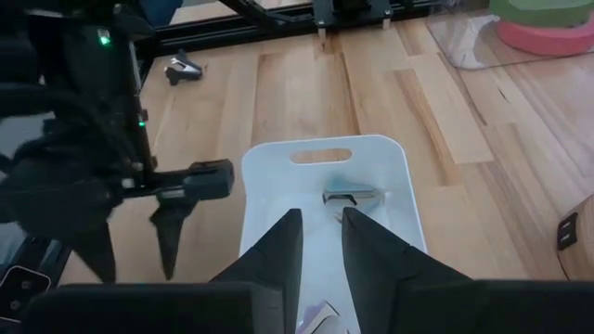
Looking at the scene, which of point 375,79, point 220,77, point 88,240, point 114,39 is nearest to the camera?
point 114,39

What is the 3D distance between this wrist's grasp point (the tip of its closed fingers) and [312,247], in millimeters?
187

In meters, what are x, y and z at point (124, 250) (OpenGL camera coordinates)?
(-0.180, -0.086, -0.318)

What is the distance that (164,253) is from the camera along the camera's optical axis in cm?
25.1

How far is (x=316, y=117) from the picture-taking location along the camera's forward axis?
0.395m

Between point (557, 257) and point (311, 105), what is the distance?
30.2 centimetres

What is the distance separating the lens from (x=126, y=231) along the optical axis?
33.1cm

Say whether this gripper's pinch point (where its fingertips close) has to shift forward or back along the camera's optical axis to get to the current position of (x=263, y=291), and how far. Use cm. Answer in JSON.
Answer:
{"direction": "back", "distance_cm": 6.9}

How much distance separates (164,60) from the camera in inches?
21.06

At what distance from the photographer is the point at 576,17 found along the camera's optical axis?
38.1 cm

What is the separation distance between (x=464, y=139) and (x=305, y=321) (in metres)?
0.261

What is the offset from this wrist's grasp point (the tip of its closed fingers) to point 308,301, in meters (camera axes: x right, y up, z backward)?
(0.002, -0.095, -0.148)

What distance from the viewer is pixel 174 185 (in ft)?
0.723

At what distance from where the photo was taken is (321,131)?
1.245ft

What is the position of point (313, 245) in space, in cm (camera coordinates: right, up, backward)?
(1.8, -7.3, -28.8)

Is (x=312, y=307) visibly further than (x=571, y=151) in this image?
No

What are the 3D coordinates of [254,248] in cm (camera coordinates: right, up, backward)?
(-1.0, -1.9, -7.4)

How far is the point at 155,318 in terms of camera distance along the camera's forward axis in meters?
0.036

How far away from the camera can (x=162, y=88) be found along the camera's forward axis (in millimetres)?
484

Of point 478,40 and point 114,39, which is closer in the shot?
point 114,39

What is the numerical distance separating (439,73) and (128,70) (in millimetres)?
382

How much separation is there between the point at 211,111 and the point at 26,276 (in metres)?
0.272

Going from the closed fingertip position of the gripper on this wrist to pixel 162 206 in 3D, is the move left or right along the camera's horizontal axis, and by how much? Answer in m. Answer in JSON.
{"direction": "left", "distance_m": 0.111}

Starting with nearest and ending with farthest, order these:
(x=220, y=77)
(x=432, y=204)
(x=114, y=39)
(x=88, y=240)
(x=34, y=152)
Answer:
(x=34, y=152), (x=114, y=39), (x=88, y=240), (x=432, y=204), (x=220, y=77)

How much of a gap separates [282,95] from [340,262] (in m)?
0.254

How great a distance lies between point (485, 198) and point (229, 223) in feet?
0.855

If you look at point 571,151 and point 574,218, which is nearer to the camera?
point 574,218
